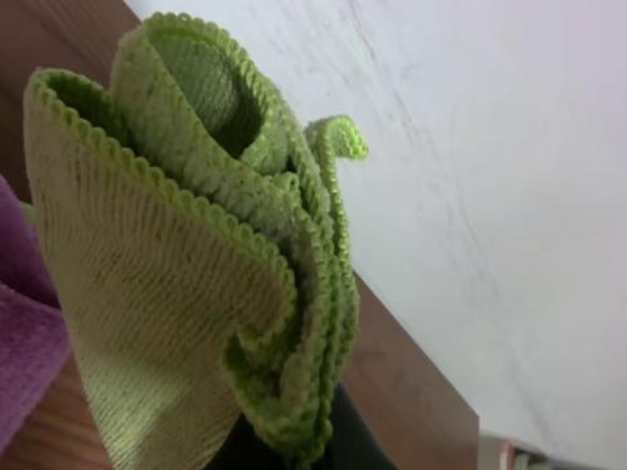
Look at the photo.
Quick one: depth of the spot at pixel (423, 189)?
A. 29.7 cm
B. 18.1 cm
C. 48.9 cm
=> C
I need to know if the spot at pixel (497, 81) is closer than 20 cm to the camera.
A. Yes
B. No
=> B
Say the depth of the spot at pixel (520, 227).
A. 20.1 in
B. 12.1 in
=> A
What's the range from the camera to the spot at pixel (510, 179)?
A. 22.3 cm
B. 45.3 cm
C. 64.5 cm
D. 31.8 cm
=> B
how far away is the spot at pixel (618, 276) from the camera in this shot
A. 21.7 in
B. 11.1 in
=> A
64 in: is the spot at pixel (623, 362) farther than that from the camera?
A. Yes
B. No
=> B
